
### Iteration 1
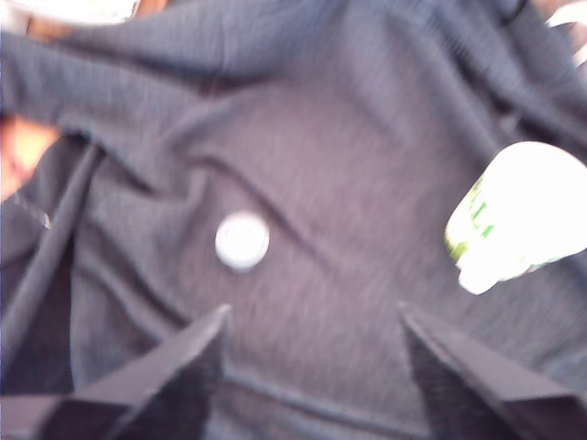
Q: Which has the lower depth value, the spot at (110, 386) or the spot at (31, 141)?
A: The spot at (110, 386)

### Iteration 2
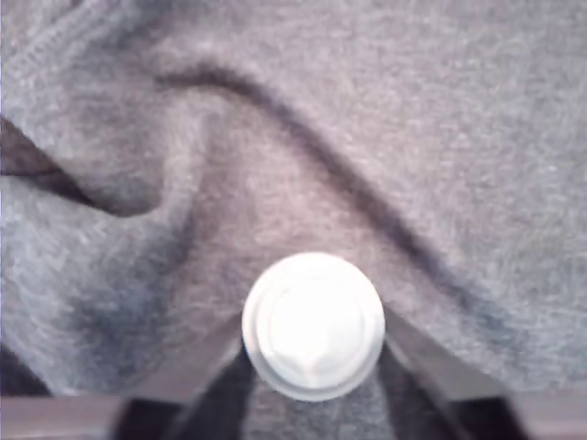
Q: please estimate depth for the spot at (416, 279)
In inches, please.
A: 5.7 in
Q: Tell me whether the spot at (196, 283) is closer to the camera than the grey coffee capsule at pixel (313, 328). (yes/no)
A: No
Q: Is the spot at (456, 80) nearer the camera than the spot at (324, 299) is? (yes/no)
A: No
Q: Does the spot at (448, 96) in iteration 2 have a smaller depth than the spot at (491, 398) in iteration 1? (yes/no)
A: No
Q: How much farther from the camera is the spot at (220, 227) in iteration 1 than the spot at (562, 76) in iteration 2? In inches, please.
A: 5.3 in
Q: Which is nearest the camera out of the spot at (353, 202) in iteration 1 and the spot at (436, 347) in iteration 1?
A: The spot at (436, 347) in iteration 1
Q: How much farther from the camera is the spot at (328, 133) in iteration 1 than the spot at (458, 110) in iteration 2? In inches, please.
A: 7.1 in
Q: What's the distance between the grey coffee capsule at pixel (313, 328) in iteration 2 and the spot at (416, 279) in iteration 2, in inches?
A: 2.5 in
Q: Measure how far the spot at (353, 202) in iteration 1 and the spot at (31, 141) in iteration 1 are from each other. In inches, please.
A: 9.4 in
